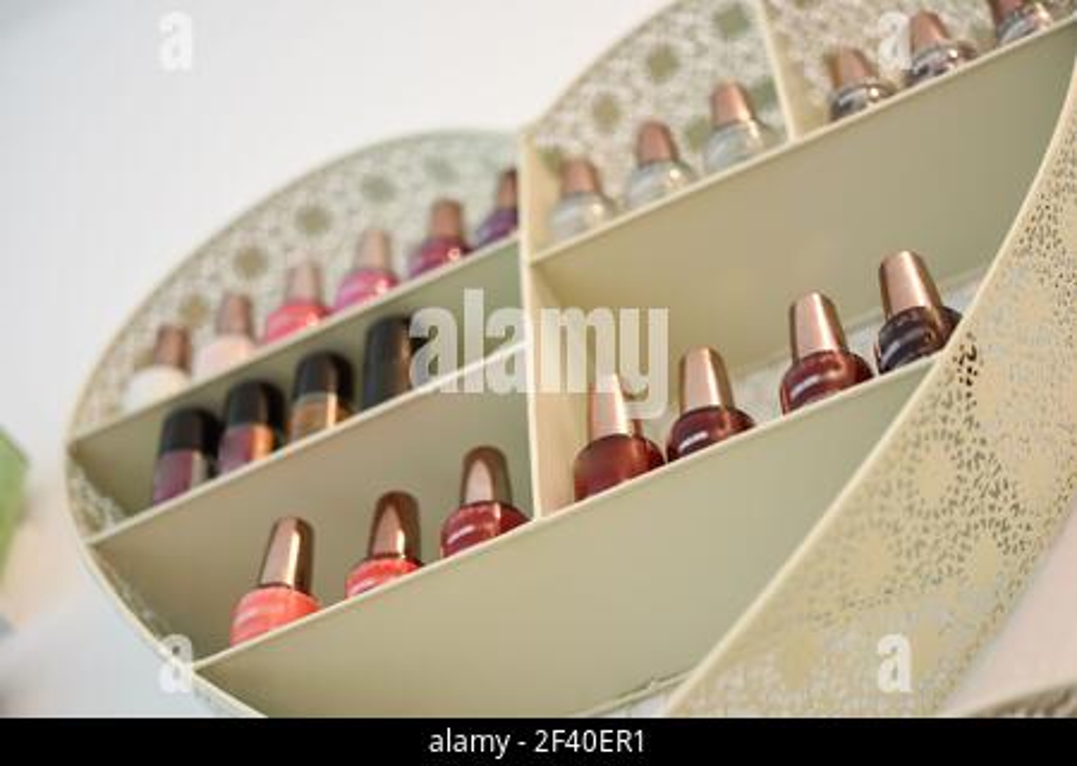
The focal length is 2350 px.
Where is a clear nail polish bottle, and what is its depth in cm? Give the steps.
Position in the image: (735, 130)
Endpoints: (733, 166), (735, 84)
Span in pixels = sqrt((735 - 733)^2 + (166 - 84)^2) = 82 px
True span ≈ 5.2 cm
Distance from the camera = focal length * true span / span in pixels = 2350 * 5.2 / 82 = 149.0 cm
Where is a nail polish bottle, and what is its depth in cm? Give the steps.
Position in the image: (278, 582)
Endpoints: (250, 640), (305, 523)
Span in pixels = sqrt((305 - 250)^2 + (640 - 523)^2) = 129 px
True span ≈ 7.5 cm
Distance from the camera = focal length * true span / span in pixels = 2350 * 7.5 / 129 = 136.6 cm
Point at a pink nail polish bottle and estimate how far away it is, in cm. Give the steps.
Position in the image: (388, 544)
Endpoints: (364, 592), (410, 496)
Span in pixels = sqrt((410 - 364)^2 + (592 - 496)^2) = 106 px
True span ≈ 6.2 cm
Distance from the camera = focal length * true span / span in pixels = 2350 * 6.2 / 106 = 137.5 cm
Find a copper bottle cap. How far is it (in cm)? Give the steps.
Position in the image: (288, 556)
Endpoints: (283, 585), (295, 518)
Span in pixels = sqrt((295 - 283)^2 + (585 - 518)^2) = 68 px
True span ≈ 4.0 cm
Distance from the camera = focal length * true span / span in pixels = 2350 * 4.0 / 68 = 138.2 cm
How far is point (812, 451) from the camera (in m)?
1.25
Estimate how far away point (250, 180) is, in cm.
193.6
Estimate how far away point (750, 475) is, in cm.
125.1
